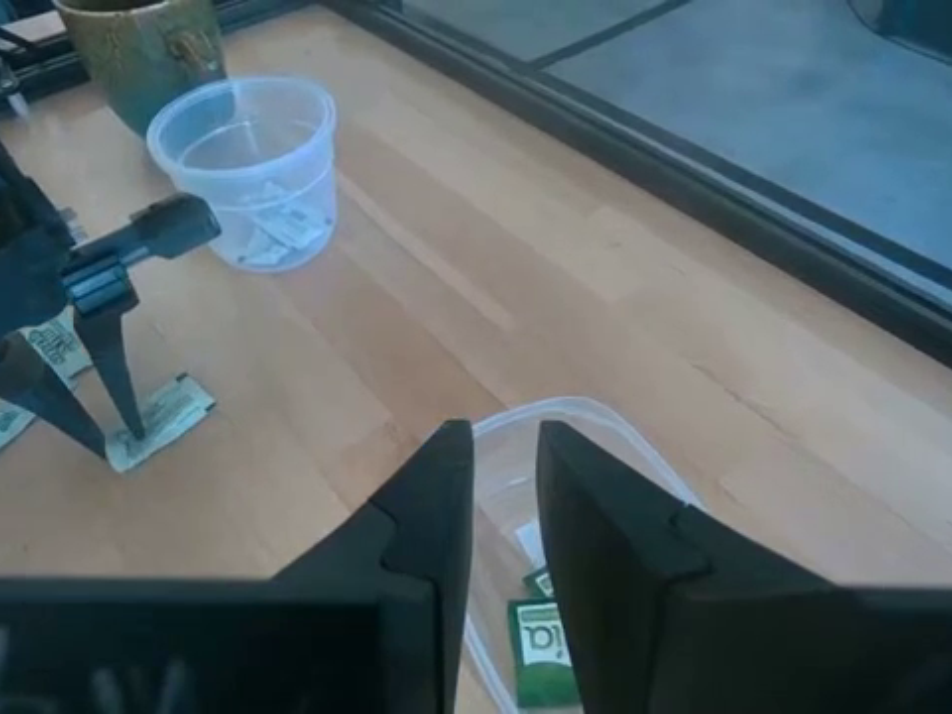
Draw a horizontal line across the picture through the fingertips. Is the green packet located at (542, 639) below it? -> Yes.
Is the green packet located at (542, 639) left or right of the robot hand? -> Right.
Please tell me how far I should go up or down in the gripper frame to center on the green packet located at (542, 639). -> Down by 5.4 in.
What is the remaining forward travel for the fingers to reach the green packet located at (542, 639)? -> 4.0 in.
